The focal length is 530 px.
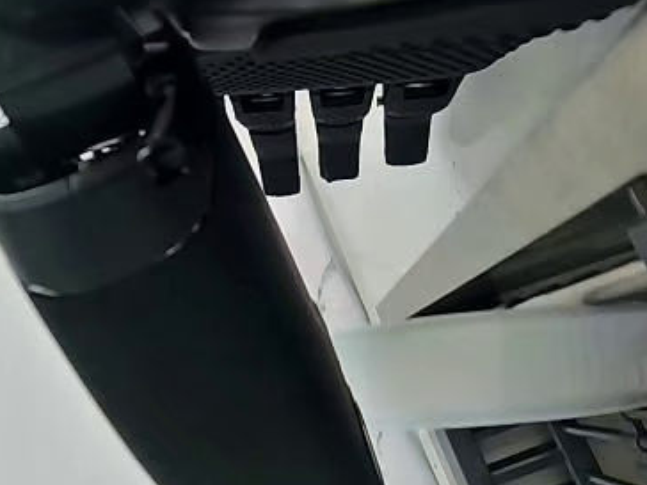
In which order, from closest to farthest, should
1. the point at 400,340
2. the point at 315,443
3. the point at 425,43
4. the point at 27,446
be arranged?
the point at 425,43
the point at 315,443
the point at 400,340
the point at 27,446

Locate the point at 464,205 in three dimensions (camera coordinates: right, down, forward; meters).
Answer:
(0.042, -0.012, 0.169)

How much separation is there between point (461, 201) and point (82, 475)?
0.479 meters

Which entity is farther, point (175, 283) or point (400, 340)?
point (400, 340)

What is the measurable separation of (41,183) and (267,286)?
3.2cm

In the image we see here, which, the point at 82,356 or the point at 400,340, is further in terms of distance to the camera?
the point at 400,340

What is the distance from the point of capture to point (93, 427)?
0.501 m

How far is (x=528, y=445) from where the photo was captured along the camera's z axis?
37.8 cm

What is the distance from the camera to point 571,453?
0.368 meters

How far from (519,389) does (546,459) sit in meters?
0.252

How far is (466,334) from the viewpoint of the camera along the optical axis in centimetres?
15.6

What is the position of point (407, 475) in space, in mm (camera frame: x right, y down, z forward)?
(75, 211, 510)

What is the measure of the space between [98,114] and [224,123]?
0.017 meters

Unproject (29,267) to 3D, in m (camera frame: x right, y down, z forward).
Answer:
(-0.036, 0.003, 0.063)

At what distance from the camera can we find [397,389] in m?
0.160

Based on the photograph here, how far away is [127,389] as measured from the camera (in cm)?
7.4

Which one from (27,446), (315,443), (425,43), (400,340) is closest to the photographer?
(425,43)

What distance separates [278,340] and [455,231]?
115mm

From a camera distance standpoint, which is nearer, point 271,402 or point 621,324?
point 271,402

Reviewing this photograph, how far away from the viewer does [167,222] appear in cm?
6.6

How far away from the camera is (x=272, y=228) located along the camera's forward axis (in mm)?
79

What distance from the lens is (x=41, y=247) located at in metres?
0.063

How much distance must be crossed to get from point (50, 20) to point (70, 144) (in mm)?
14
